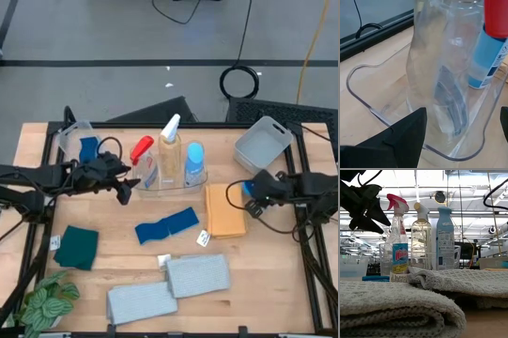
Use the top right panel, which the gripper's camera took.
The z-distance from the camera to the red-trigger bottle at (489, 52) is 9.2 inches.
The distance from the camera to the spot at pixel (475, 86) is 12.1 inches.
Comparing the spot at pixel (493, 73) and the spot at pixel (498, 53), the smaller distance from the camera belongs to the spot at pixel (498, 53).
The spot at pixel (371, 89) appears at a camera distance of 12.0 inches.
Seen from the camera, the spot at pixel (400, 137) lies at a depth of 2.6 inches.
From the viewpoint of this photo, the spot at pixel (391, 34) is 15.8 inches away.
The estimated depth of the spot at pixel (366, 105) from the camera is 11.1 inches.
